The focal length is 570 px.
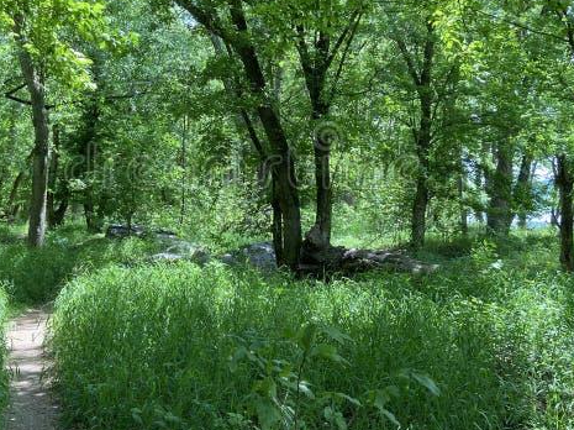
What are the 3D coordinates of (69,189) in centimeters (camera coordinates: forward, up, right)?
(1717, 78, -670)

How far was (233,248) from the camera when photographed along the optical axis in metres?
14.1

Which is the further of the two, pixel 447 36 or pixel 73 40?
pixel 73 40

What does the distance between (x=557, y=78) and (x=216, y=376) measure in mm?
8974

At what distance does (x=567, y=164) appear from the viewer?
12014mm

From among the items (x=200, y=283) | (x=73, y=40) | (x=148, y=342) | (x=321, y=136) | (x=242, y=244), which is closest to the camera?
(x=148, y=342)

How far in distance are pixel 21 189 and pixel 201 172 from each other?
52.0 feet

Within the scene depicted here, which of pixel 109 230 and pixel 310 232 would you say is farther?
pixel 109 230

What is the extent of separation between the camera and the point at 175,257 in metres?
11.5

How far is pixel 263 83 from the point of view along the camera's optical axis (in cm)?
1013

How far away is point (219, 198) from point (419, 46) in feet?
21.7

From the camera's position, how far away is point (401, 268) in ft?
32.9

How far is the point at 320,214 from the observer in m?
12.0

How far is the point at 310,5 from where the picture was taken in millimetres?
6512

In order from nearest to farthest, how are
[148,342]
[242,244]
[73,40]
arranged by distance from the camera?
1. [148,342]
2. [73,40]
3. [242,244]

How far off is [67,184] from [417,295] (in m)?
13.8

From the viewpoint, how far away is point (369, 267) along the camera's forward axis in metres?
10.7

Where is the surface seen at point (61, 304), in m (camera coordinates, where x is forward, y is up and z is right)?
(7.43, -1.16, -2.96)

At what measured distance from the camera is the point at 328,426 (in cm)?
447

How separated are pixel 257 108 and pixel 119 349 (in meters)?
5.70

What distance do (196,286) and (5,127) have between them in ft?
50.0

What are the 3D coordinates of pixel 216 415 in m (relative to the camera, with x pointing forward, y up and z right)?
(4.35, -1.46, -0.53)

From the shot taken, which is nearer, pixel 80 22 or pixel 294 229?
pixel 80 22
